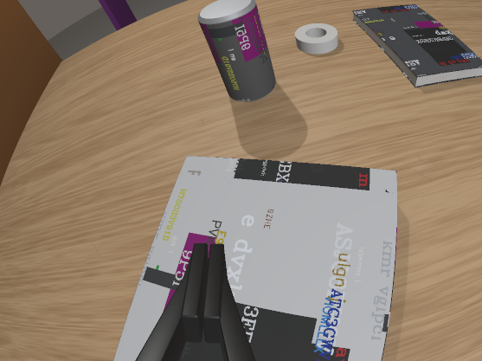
how much do we translate the arm in the plane normal to the approach direction to target the box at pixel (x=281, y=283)
Reply in plain English.
To line the gripper up with the box, it should move 4.4 cm right and 6.5 cm down.
Verify: TCP axis passes within 4 cm of the can. (Y/N)
N
Is the separation between the book and the tool tip below 28 cm? (Y/N)
N
Left or right of the gripper: the roll of tape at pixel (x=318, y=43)? Reply in plain English.
Relative to the gripper, the roll of tape is on the right.
gripper axis vs point (x=290, y=176): inside 3 cm? (Y/N)
N
Give me the side offset to point (x=180, y=219), measured from the fingertips. Reply in plain English.
Taken left-right from the claw, point (x=180, y=219) is located 3.7 cm left.
How far away does the can sit from the point where this was shot? Reply in plain English.
The can sits 27.2 cm from the camera.
